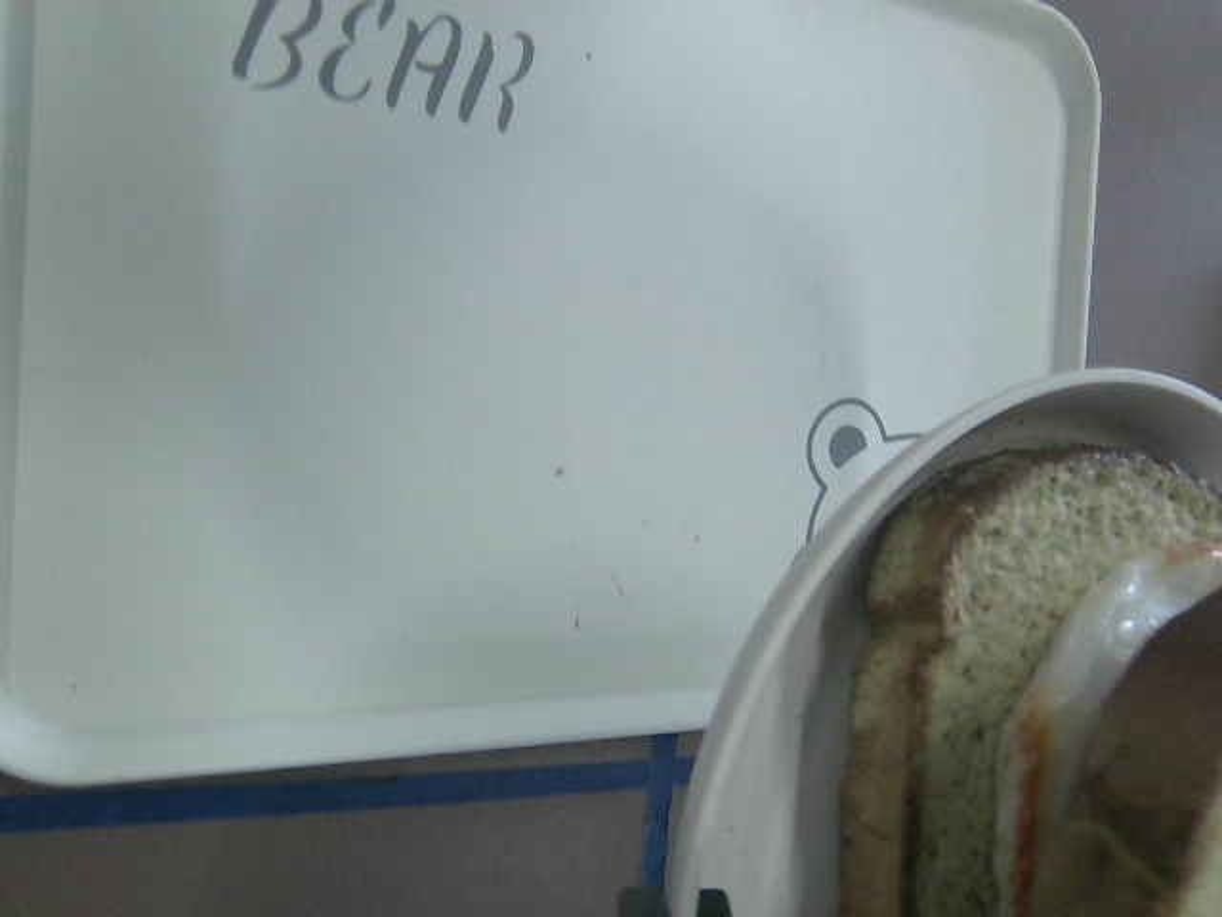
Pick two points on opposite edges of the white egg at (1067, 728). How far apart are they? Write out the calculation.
Real size ≈ 7.0 cm
Edge pixels: (992, 857), (1173, 549)
Apparent size = √((1173 - 992)² + (857 - 549)²) = 357 px
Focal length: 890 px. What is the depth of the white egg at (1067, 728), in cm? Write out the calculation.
Distance from the camera = focal length × real size / apparent size = 890 × 7.0 / 357 = 17.5 cm
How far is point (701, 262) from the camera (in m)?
0.289
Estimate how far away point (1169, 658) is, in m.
0.154
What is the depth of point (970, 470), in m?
0.180
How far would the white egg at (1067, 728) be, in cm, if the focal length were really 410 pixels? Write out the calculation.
Distance from the camera = focal length × real size / apparent size = 410 × 7.0 / 357 = 8.0 cm
